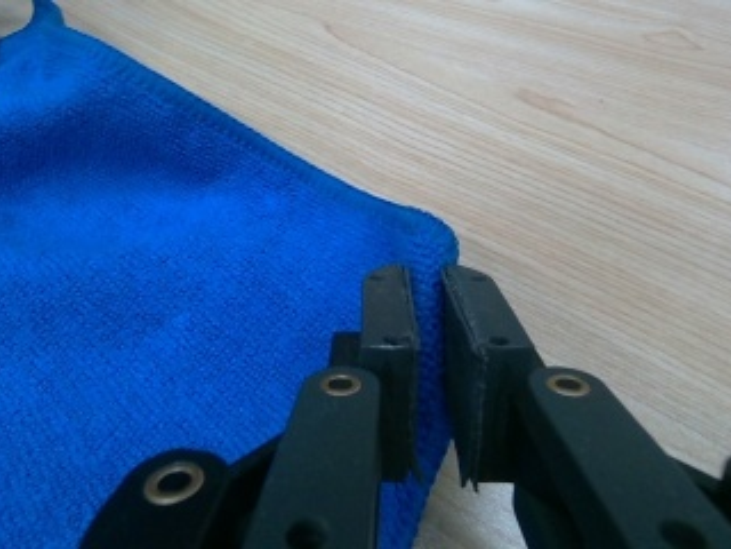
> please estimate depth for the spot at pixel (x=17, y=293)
Around 5.7 inches.
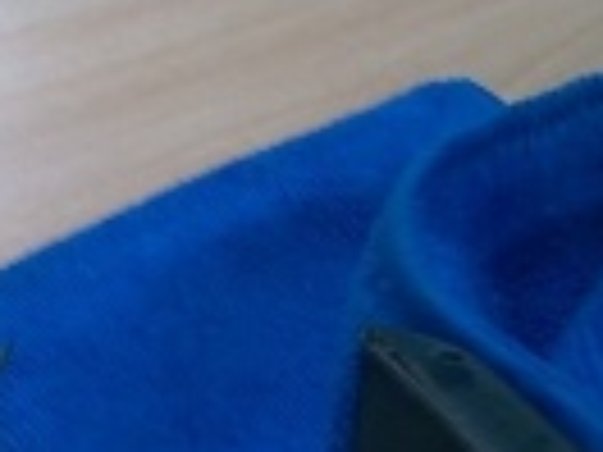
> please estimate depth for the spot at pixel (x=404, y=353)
Around 3.9 inches.
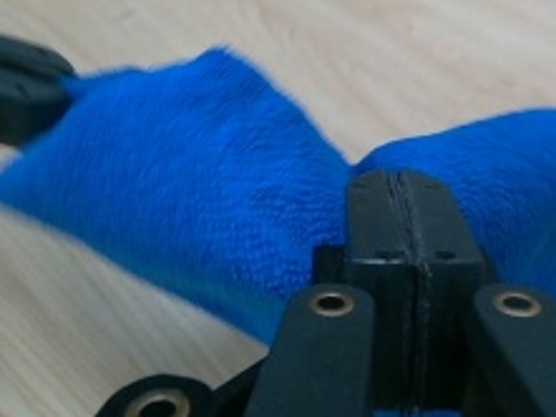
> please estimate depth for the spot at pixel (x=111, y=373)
Around 8.8 inches.
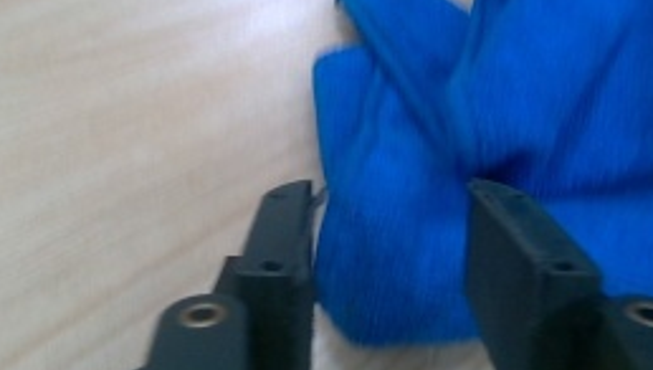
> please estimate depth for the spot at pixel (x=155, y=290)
Around 5.9 inches.
